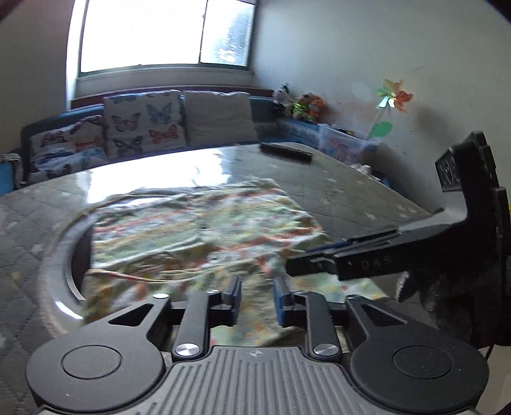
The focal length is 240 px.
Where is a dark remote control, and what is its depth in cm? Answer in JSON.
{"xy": [286, 152], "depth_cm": 67.9}
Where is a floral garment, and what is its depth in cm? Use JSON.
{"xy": [204, 236], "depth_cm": 32.2}
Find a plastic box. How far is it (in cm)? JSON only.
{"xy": [339, 144], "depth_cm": 160.9}
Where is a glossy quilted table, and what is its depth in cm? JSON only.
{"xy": [335, 188], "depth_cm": 52.5}
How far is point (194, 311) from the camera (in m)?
0.086
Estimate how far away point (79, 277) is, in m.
0.230
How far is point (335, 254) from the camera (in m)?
0.168
